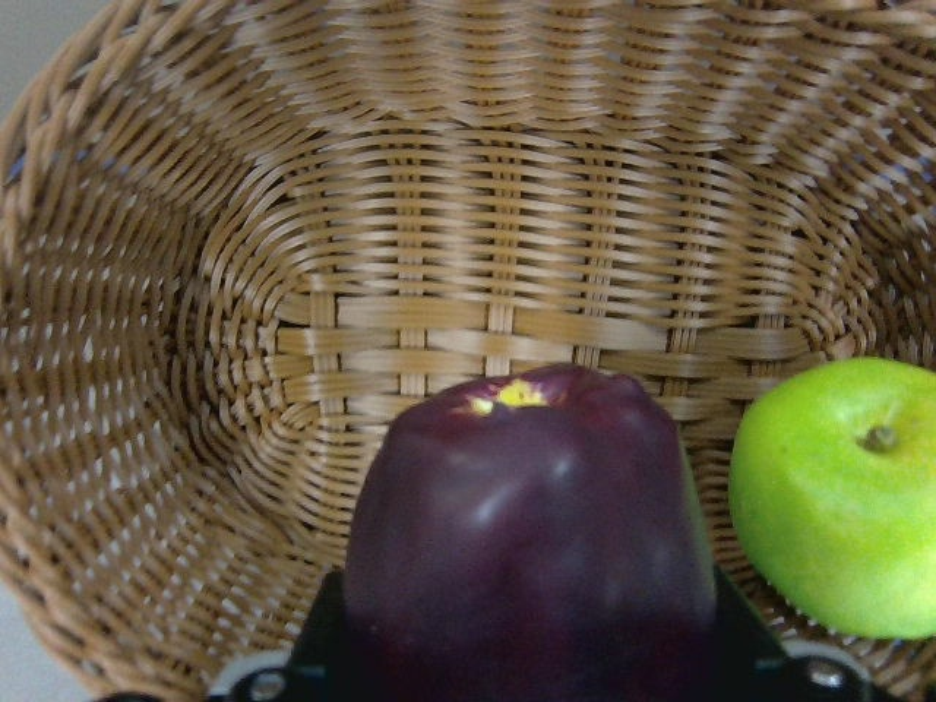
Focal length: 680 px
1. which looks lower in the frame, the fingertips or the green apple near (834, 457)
the fingertips
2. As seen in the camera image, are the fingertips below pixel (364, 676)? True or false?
false
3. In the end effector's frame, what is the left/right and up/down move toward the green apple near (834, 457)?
right 9.3cm; up 2.3cm
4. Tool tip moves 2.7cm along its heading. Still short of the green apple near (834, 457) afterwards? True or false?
true
